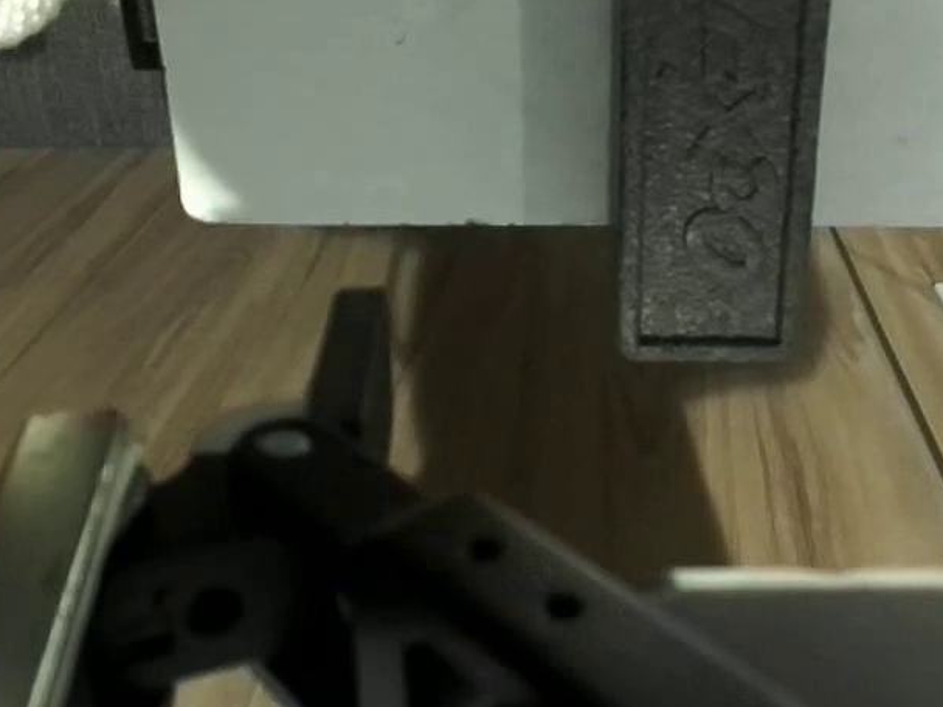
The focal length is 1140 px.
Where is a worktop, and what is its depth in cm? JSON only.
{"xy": [213, 332], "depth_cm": 84.9}
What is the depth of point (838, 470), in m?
0.673
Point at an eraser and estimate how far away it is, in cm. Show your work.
Pixel: (726, 117)
Endpoints: (615, 114), (819, 120)
Apparent size = √((819 − 615)² + (120 − 114)²) = 204 px
True size ≈ 5.0 cm
Depth = focal length × true size / apparent size = 1140 × 5.0 / 204 = 27.9 cm
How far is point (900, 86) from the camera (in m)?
0.295
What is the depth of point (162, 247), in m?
1.002
